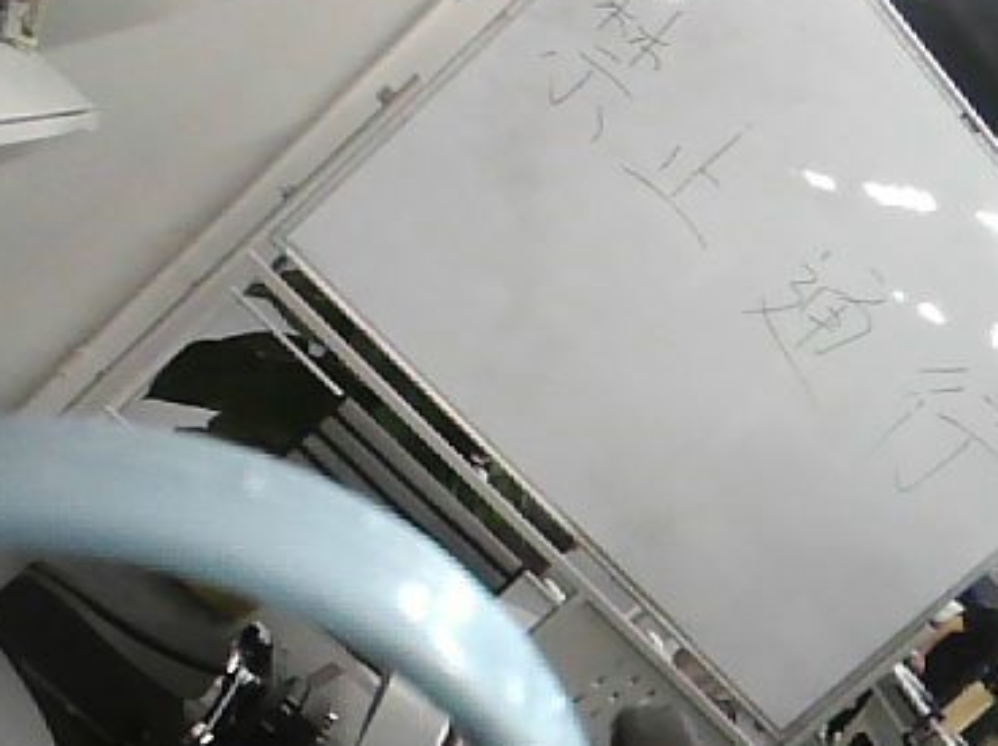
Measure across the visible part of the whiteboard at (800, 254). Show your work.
Real size: about 87.1 cm
Opposite edges: (546, 504), (959, 99)
Apparent size = sqrt((959 - 546)^2 + (504 - 99)^2) = 578 px
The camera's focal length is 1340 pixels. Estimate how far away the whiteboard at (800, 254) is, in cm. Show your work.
Depth = focal length * real size / apparent size = 1340 * 87.1 / 578 = 201.9 cm
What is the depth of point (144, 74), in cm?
220.4
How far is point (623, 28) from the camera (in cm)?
190.6
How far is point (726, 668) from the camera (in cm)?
223.1
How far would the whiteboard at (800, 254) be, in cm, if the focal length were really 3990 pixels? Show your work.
Depth = focal length * real size / apparent size = 3990 * 87.1 / 578 = 601.3 cm
